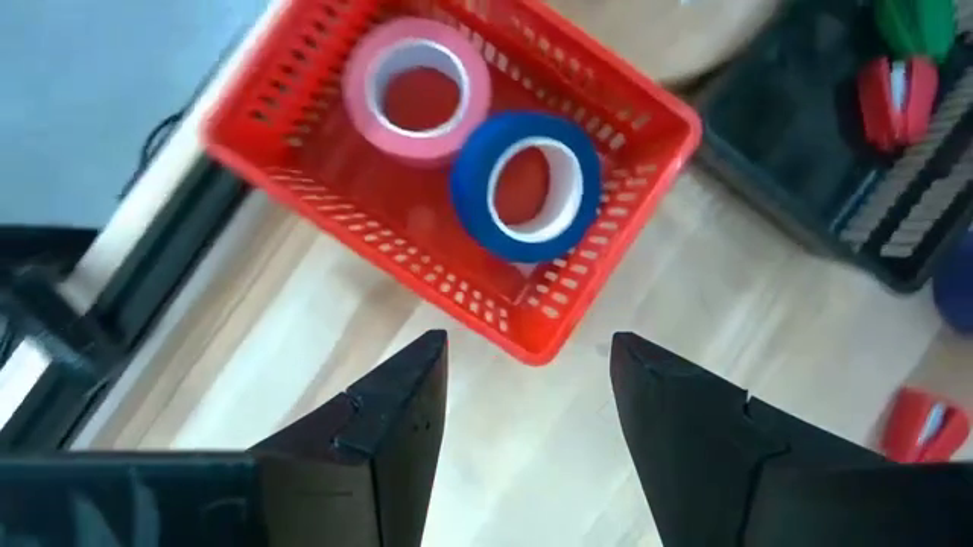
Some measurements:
(1) What depth would a depth sensor at the camera report for the red basket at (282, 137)?
Solution: about 21.1cm
(2) What depth would a depth sensor at the camera report for the blue tape roll at (538, 240)?
Solution: about 20.8cm
(3) What depth would a depth sensor at the camera report for the pink tape roll at (414, 43)?
Solution: about 20.8cm
(4) So if I just push forward from here, do I pass within 5cm of the red basket? Write 1 for yes and 0 for no.
Solution: 0
